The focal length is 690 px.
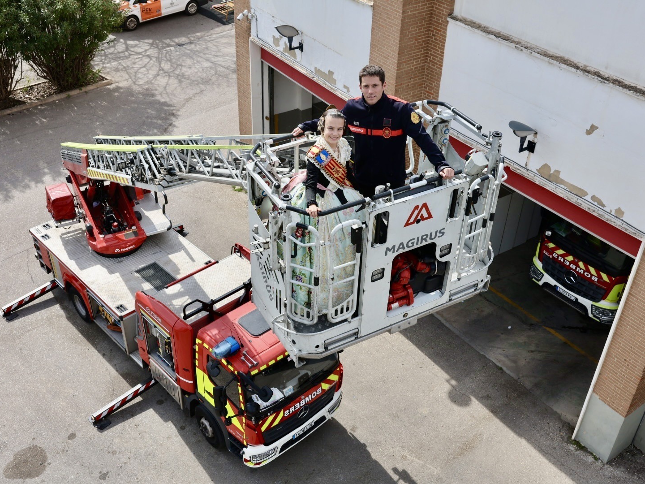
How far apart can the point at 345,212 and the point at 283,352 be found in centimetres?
261

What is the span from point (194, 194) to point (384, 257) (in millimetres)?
9809

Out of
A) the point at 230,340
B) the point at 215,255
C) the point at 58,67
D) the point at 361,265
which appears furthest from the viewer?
the point at 58,67

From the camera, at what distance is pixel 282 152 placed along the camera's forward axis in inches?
417

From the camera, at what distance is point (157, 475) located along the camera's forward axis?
10.3 meters

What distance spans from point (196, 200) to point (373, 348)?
6.14 m

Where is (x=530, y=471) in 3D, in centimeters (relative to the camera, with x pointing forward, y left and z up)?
(1061, -320, -354)

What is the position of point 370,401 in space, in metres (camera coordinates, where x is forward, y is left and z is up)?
(11.63, -0.80, -2.69)

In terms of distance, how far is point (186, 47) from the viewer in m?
23.9

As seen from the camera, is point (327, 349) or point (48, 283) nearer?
point (327, 349)

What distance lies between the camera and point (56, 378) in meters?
11.9

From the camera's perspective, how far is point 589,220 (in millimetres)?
10020

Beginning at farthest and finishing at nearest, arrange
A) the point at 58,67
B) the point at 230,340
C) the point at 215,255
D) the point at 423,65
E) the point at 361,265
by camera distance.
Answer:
1. the point at 58,67
2. the point at 215,255
3. the point at 423,65
4. the point at 230,340
5. the point at 361,265

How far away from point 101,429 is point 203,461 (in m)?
1.82

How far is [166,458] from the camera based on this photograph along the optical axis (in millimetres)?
10616

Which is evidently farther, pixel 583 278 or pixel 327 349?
pixel 583 278

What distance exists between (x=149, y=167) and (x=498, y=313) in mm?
7251

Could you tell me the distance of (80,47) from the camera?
20.2 metres

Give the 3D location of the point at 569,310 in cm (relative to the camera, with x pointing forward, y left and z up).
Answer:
(1395, -502, -139)

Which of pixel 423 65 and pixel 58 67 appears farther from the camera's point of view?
pixel 58 67

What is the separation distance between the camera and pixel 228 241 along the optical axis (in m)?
15.1

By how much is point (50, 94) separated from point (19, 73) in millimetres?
2335

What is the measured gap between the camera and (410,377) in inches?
477
